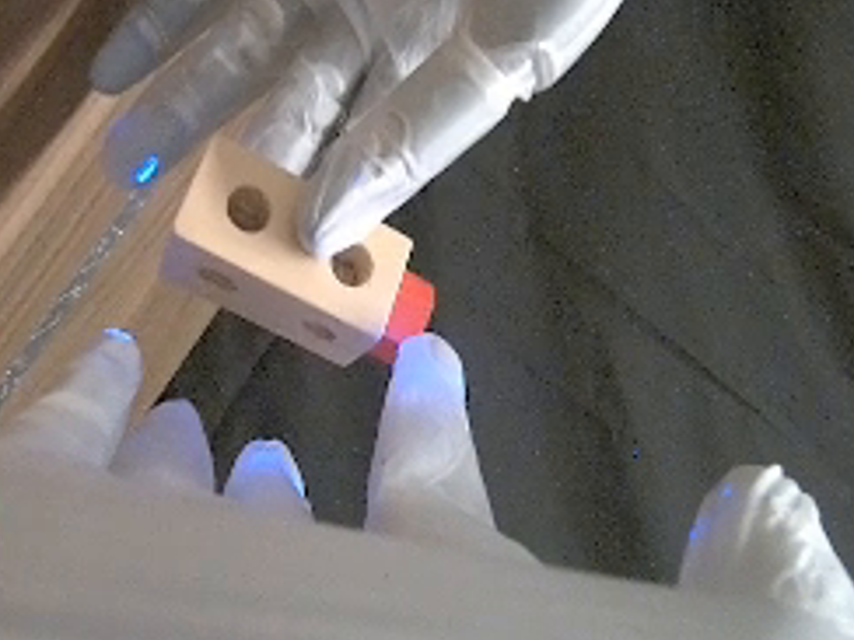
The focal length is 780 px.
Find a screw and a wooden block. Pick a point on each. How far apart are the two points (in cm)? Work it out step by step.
Screw: pixel (407, 299), depth ≈ 22.2 cm
Wooden block: pixel (288, 246), depth ≈ 20.3 cm
Difference in the image plane ≈ 3.4 cm
Depth difference = 22.2 - 20.3 = 1.9 cm
Straight-line distance = √(difference in the image plane² + depth difference²) = √(3.4² + 1.9²) = 3.9 cm
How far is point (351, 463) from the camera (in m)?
0.641
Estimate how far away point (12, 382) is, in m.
0.381
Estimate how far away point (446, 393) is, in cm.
15.2
